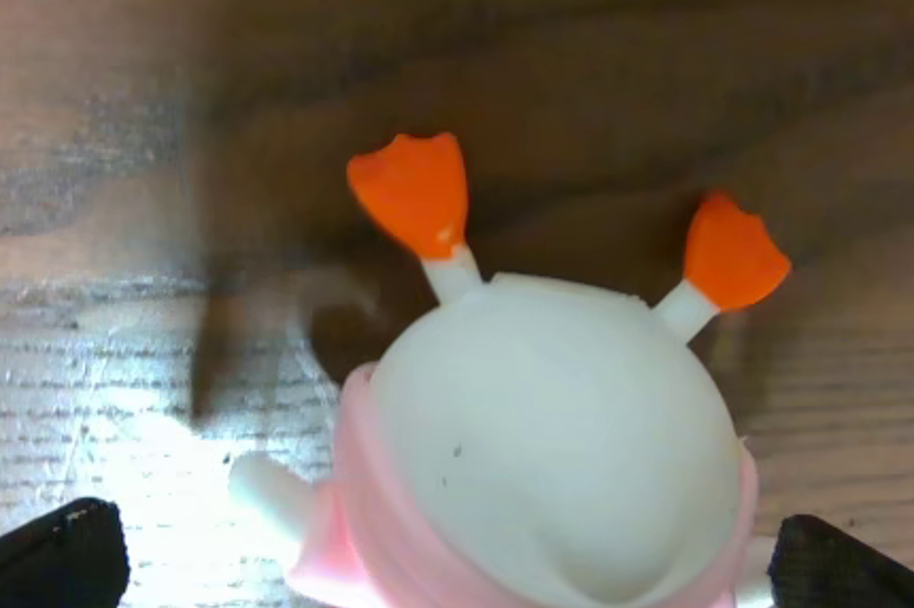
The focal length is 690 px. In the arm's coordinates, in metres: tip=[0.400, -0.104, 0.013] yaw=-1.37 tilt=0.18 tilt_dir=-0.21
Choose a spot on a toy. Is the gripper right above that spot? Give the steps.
Toy: pixel (521, 524)
Where the gripper would land: (440, 562)
Offset right in the picture ≈ 0.008 m
Offset up in the picture ≈ 0.017 m
Picture right, in the arm's axes = (cos(yaw), sin(yaw)) = (cos(-1.37), sin(-1.37)) = (0.199, -0.980)
Picture up, in the arm's axes = (-sin(yaw), cos(yaw)) = (0.980, 0.199)
Move = offset right * picture right + offset up * picture up = 0.008 * (0.199, -0.980) + 0.017 * (0.980, 0.199) = (0.018, -0.004) m
Goal = tip + move = (0.400, -0.104) + (0.018, -0.004) = (0.418, -0.108) m
Length of the move = sqrt(0.018^2 + (-0.004)^2) = 0.018 m
Lined up (within 0.02 m)? 0.018 < 0.02, so yes
